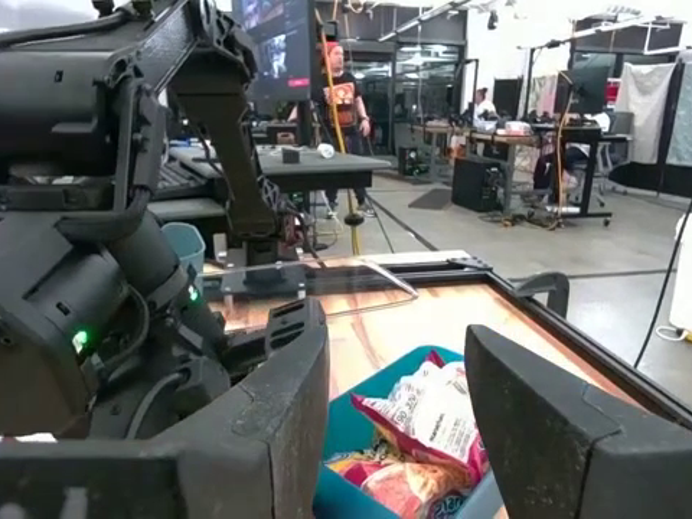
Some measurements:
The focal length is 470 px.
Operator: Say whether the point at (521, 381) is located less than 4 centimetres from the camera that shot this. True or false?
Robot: false
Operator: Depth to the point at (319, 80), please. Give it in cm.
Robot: 102.5 centimetres
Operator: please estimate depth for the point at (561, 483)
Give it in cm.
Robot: 6.5 centimetres
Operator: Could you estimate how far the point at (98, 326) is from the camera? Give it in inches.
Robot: 7.9 inches
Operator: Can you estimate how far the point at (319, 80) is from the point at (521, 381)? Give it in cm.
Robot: 103.9 centimetres
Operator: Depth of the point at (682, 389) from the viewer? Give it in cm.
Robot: 180.8 centimetres
